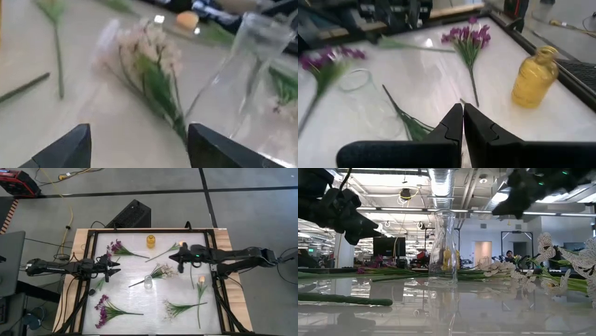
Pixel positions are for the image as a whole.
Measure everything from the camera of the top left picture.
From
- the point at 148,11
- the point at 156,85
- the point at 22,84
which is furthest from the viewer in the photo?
the point at 148,11

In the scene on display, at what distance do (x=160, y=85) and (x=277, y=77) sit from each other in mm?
296

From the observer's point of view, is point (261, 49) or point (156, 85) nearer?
point (261, 49)

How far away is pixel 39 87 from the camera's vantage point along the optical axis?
312 mm

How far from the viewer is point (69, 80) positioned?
344 millimetres

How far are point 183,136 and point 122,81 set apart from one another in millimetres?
116

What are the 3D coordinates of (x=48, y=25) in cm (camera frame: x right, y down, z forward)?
(-17.0, -9.9, 44.8)

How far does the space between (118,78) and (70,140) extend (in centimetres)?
29.5

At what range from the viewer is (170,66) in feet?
1.34

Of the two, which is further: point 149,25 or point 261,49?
point 149,25

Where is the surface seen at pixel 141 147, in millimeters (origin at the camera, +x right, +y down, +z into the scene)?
(-9, 67, 294)

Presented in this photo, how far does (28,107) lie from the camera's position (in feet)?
0.92

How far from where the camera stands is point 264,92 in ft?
1.69

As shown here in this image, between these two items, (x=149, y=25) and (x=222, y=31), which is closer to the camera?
(x=149, y=25)

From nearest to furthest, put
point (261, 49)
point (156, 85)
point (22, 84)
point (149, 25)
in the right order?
point (261, 49)
point (22, 84)
point (156, 85)
point (149, 25)

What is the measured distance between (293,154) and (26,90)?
0.35 metres

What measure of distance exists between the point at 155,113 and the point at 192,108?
0.05m

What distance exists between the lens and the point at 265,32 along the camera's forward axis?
245mm

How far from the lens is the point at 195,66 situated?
506mm

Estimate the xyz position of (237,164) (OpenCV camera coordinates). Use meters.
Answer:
(0.023, 0.021, 0.075)

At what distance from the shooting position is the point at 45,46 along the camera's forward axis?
390mm

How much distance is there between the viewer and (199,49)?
58.5cm

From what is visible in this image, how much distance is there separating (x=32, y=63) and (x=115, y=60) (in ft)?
0.39
